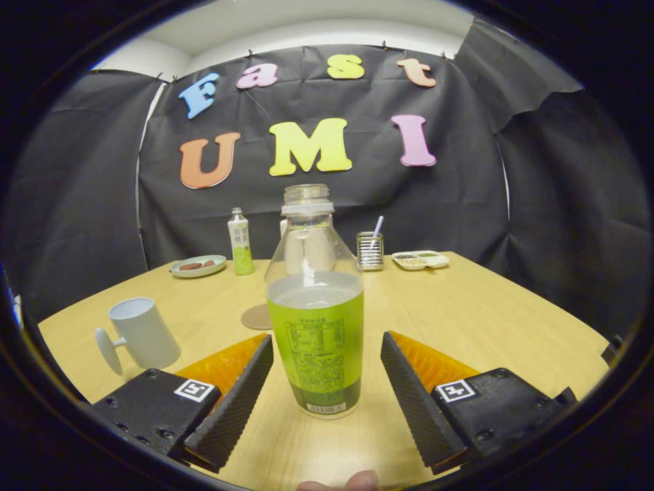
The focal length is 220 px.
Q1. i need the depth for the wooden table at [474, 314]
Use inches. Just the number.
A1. 11.7

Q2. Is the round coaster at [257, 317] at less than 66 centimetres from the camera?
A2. yes

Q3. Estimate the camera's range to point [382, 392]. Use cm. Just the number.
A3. 17.1

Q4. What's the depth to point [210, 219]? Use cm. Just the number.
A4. 85.5

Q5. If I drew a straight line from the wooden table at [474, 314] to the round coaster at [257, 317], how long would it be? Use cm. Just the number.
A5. 38.1

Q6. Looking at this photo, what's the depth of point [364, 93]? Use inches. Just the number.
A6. 30.8

